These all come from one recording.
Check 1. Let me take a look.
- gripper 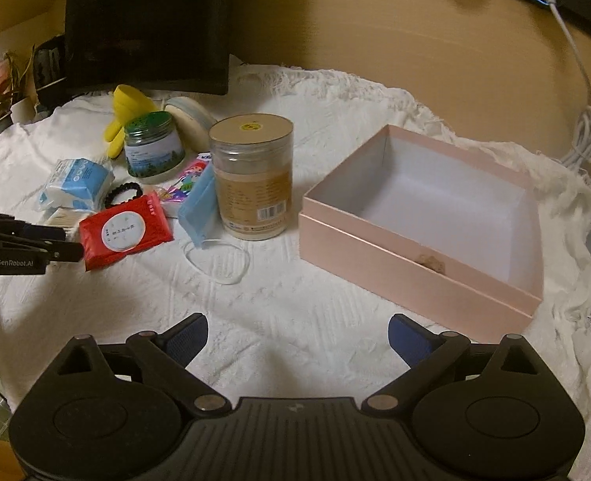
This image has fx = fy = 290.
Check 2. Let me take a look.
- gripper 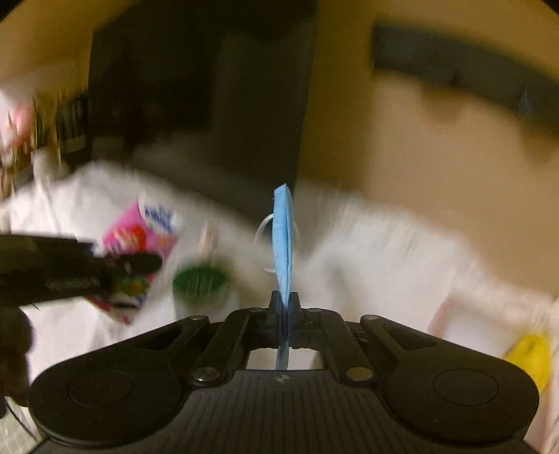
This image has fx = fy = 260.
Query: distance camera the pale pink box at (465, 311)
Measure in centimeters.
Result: approx. 28.8cm
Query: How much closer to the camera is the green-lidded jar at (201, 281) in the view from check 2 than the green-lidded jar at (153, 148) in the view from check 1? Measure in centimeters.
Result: 4.9cm
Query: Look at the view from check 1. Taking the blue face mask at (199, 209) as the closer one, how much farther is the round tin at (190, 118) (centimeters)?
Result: approx. 7.4cm
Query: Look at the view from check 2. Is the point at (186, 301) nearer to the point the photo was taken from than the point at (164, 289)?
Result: yes
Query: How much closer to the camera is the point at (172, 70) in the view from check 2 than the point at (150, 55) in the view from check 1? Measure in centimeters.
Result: 8.4cm
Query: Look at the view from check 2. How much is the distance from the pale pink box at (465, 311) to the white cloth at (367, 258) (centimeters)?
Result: approx. 16.7cm
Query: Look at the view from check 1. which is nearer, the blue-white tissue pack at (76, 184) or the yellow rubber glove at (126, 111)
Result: the blue-white tissue pack
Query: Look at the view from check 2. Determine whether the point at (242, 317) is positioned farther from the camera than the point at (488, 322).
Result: no
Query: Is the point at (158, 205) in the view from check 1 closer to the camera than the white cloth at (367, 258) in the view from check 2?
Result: yes
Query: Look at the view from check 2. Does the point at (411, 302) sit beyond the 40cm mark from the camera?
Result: no
